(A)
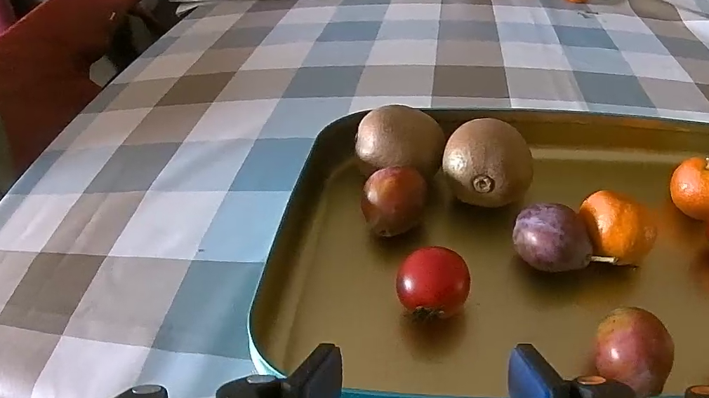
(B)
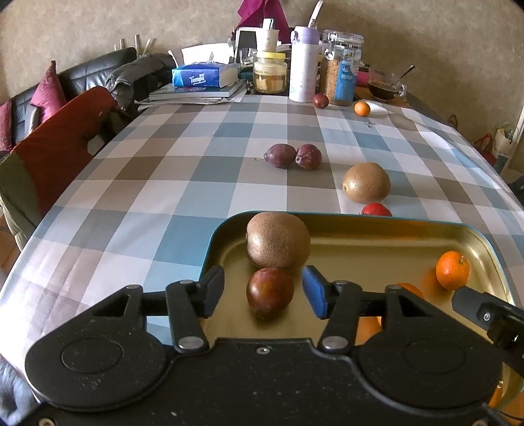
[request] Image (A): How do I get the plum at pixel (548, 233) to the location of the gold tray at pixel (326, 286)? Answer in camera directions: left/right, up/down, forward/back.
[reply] 0.111 metres to the left, then 0.027 metres down, then 0.011 metres forward.
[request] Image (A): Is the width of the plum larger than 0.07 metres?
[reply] No.
